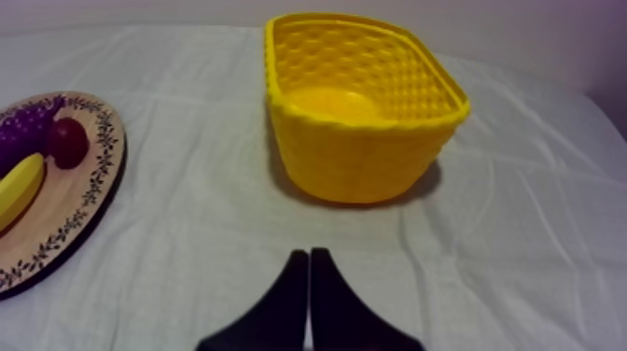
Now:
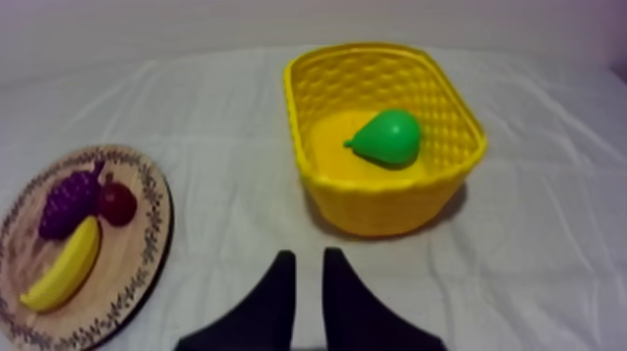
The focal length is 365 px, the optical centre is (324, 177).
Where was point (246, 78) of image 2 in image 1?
[222, 51]
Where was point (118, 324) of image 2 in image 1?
[42, 267]
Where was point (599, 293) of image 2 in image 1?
[581, 288]
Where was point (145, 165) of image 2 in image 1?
[105, 112]
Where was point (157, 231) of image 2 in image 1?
[104, 173]
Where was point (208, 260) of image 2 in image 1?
[154, 211]
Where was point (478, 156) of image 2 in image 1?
[460, 115]
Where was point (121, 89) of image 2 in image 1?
[94, 48]
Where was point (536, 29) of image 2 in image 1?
[516, 43]
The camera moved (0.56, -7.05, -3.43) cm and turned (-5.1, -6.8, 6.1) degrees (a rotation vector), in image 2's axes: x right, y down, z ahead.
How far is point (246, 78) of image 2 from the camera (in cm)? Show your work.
Same point in image 1: (222, 51)
Lens distortion: too large to triangulate
Estimated depth ≈ 55.9 cm
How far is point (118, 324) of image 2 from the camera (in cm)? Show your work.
Same point in image 1: (42, 267)
Lens distortion: too large to triangulate
Estimated depth ≈ 30.1 cm
